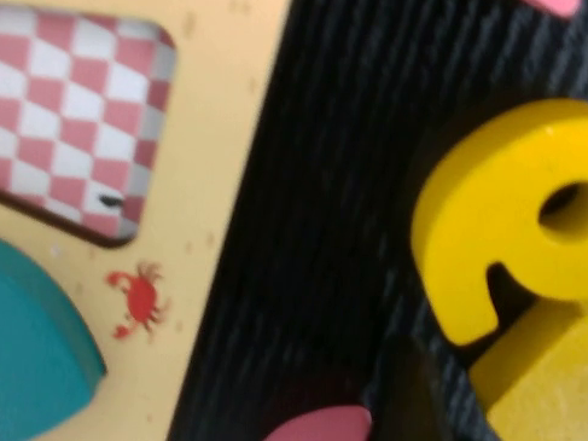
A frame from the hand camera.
Is the point at 349,366 more than 30 centimetres from where the picture was taken?
Nope.
Find the distance between the point at 272,56 and the camera. Reply in plain English.
I'd say 9.6 centimetres.
What's the range from the camera to the point at 362,434? Reply in plain English.
Maybe 11.8 centimetres.
